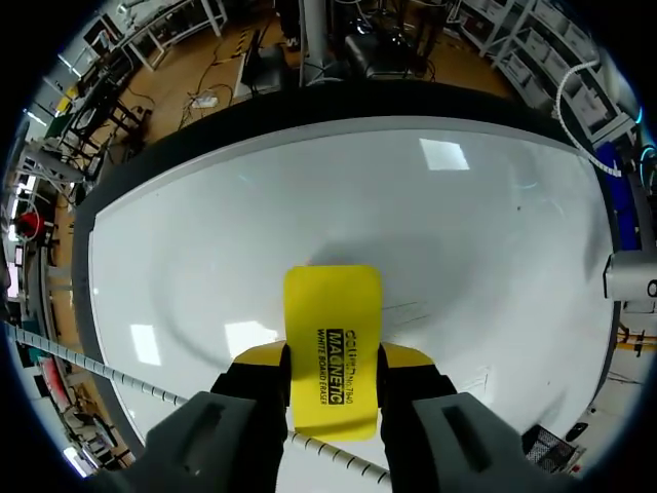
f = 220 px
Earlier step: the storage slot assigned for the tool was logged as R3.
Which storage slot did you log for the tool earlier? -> The storage slot logged for the tool was R3.
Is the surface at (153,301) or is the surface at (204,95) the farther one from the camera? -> the surface at (204,95)
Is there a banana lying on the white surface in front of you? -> No, there is no banana on the white surface.
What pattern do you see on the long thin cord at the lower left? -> It is pale with dark stripes or bands spaced along its length.
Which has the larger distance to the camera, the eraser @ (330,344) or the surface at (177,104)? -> the surface at (177,104)
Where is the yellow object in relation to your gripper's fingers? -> Between the two fingers
